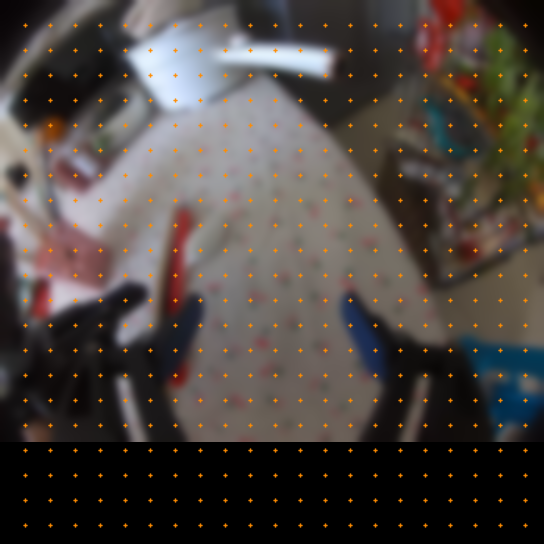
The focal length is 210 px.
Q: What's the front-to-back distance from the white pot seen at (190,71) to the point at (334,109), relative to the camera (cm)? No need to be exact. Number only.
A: 33
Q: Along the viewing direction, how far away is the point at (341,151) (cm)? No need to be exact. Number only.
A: 23
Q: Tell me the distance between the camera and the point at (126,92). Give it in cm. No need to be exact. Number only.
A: 30
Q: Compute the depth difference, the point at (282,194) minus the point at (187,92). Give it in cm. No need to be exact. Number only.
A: -7
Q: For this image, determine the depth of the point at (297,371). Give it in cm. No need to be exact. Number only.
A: 14
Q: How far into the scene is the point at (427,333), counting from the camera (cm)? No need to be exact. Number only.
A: 13
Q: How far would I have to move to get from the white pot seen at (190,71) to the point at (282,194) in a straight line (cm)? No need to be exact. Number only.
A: 28
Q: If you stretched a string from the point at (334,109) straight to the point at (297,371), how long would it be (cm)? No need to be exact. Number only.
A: 71
